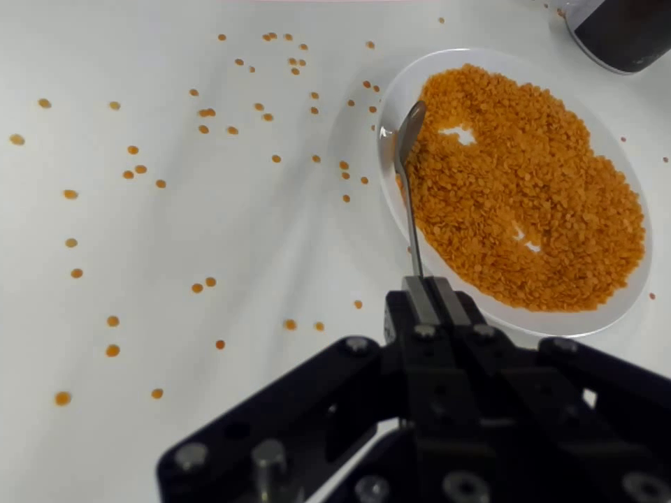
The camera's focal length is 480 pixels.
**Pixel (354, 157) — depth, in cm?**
26.4 cm.

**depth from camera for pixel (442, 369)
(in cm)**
10.3 cm.

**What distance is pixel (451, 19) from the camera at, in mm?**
337 mm.

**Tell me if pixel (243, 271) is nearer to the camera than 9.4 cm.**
Nope.

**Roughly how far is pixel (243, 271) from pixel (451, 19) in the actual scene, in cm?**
24.3 cm.

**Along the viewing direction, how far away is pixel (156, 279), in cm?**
20.5 cm.

